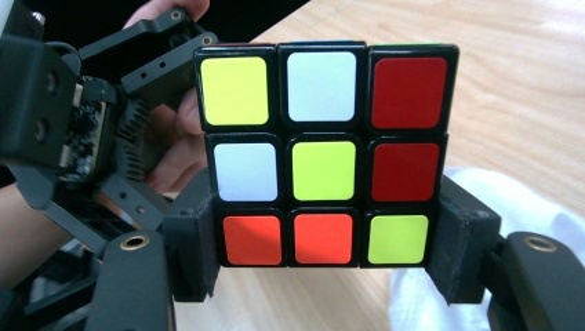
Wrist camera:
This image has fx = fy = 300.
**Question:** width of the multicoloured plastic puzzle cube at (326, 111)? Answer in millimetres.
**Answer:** ~58 millimetres

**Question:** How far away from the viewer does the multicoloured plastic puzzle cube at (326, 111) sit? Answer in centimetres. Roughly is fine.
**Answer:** ~7 centimetres

